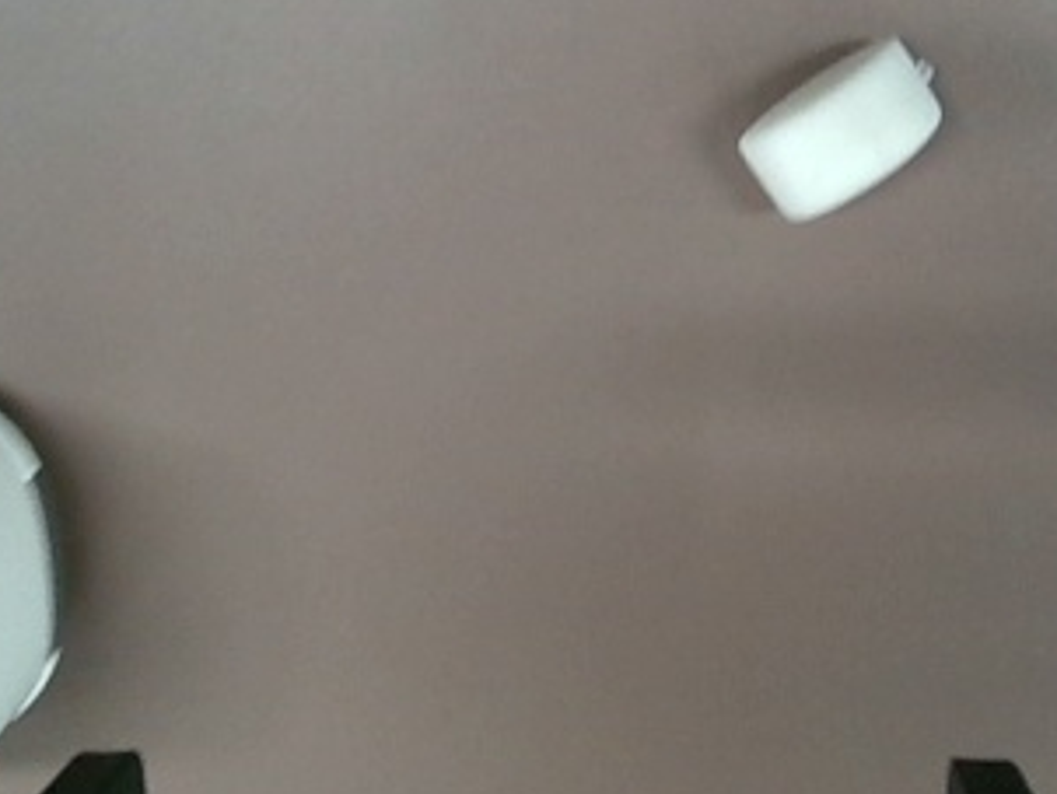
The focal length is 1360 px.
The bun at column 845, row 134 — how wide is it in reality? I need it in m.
0.041m.

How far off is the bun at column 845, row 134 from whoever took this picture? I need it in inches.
16.9in.

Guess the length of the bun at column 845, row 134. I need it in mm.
67mm.

